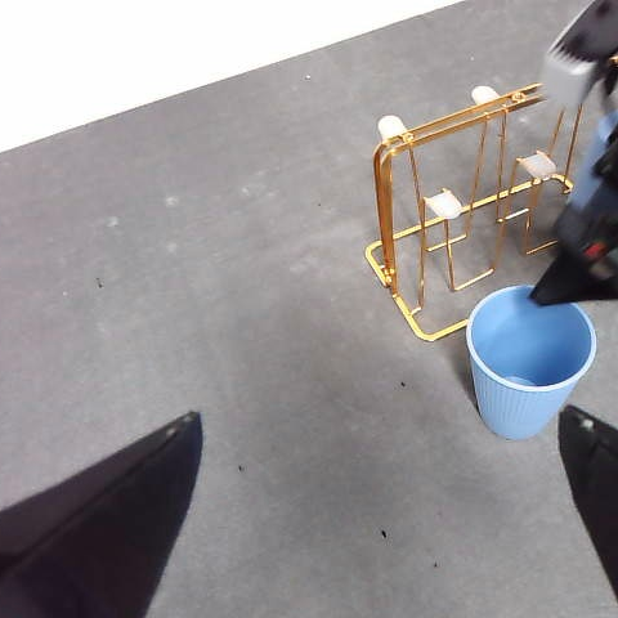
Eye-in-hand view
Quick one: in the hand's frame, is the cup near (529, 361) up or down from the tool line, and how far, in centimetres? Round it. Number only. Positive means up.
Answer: -13
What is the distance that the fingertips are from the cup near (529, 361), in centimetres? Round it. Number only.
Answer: 35
